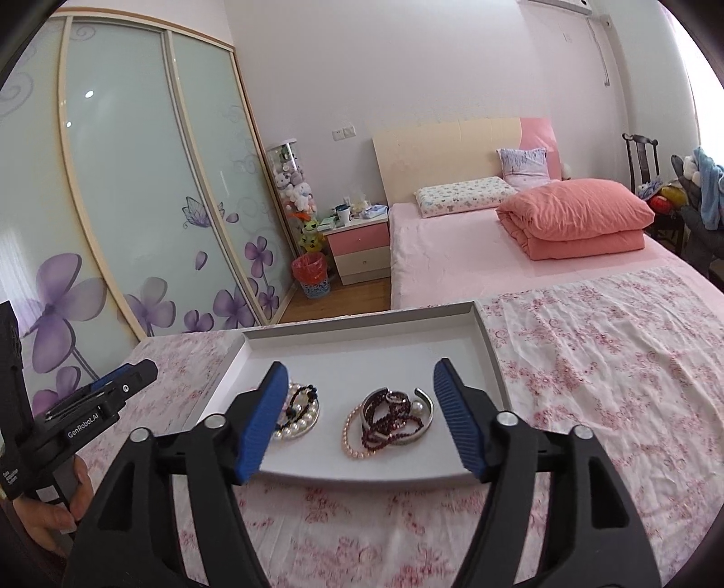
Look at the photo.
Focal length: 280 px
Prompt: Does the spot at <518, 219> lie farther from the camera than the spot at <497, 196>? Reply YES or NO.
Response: NO.

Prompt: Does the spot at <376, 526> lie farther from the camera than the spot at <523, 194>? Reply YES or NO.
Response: NO.

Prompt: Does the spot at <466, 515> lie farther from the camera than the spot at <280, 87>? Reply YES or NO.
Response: NO.

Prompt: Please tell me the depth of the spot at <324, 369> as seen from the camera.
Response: Roughly 32.6 centimetres.

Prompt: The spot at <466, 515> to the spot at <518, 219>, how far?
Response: Roughly 128.6 centimetres.

